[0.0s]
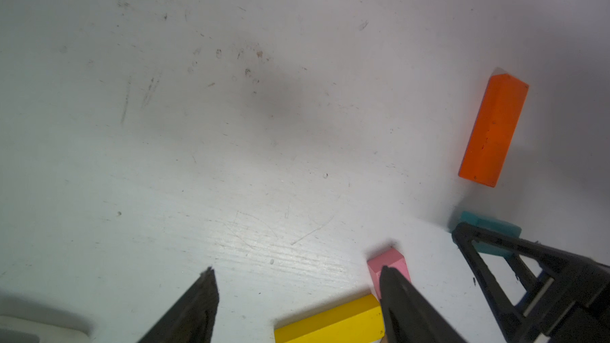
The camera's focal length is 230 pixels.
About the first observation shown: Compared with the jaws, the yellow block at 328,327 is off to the right.
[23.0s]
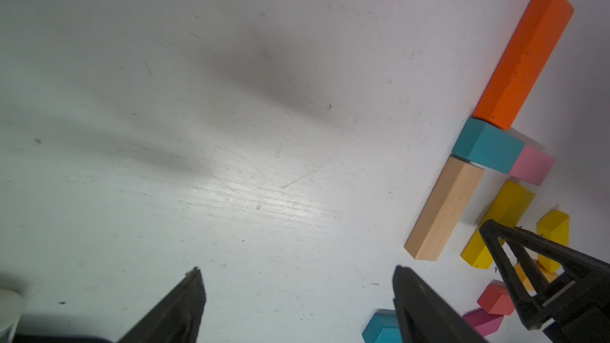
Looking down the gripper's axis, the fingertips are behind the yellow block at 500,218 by 0.11 metres.
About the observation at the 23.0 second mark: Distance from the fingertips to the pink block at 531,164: 0.25 metres.
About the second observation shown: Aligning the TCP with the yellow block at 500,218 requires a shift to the right.
